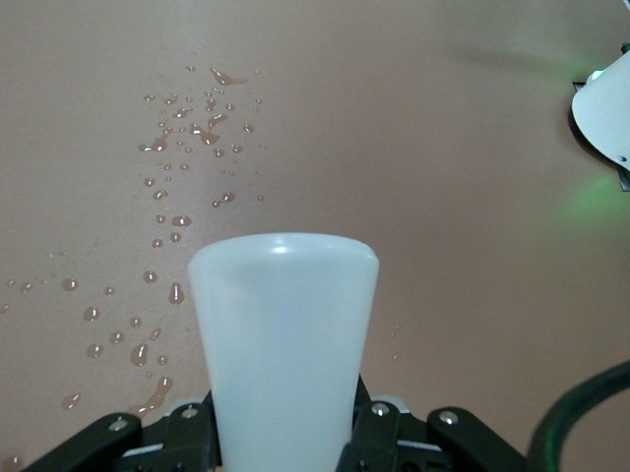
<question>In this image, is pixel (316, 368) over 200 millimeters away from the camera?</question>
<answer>nope</answer>
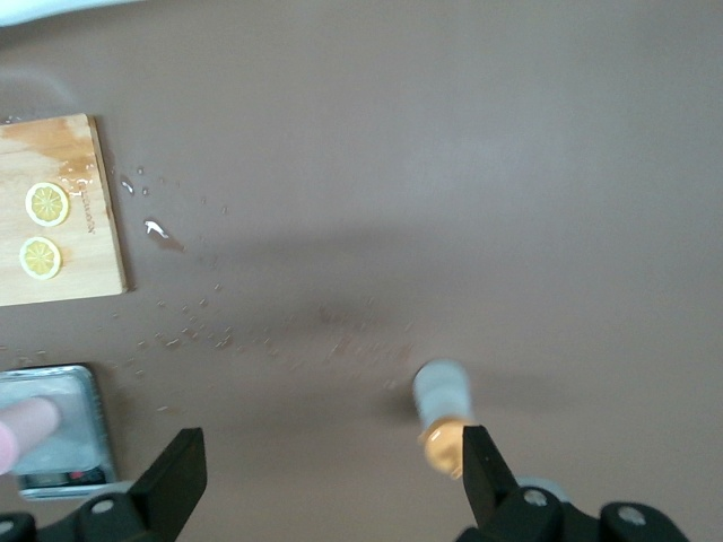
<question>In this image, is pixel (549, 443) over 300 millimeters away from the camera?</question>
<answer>yep</answer>
